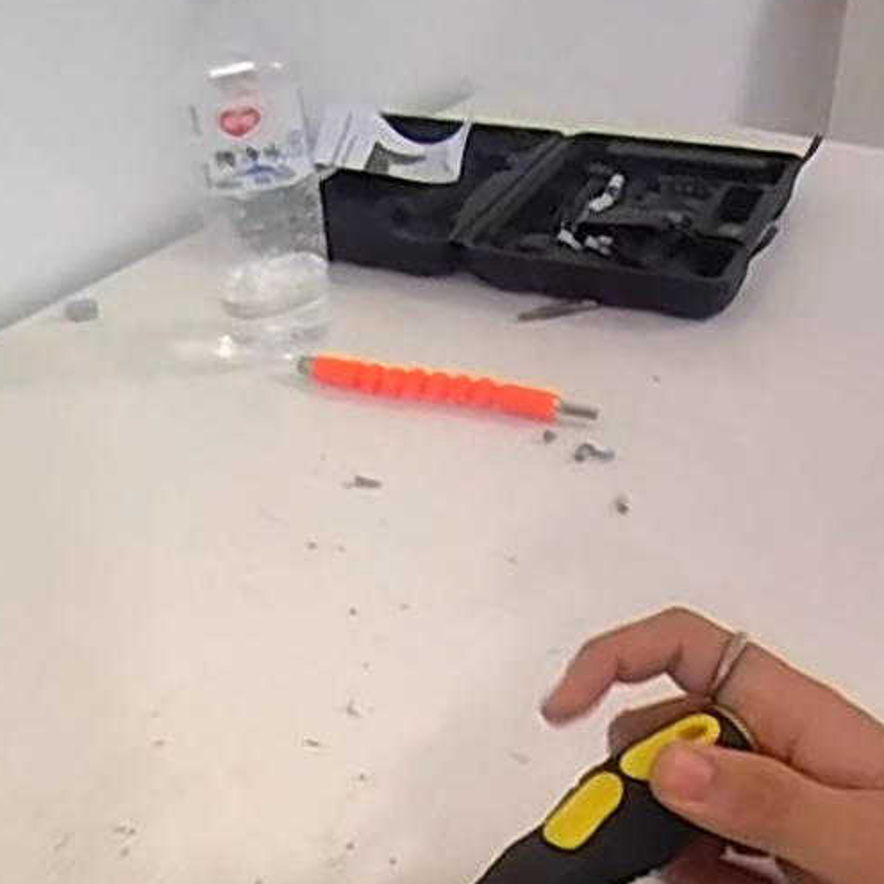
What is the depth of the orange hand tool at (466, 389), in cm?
60.4
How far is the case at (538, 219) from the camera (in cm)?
75.3
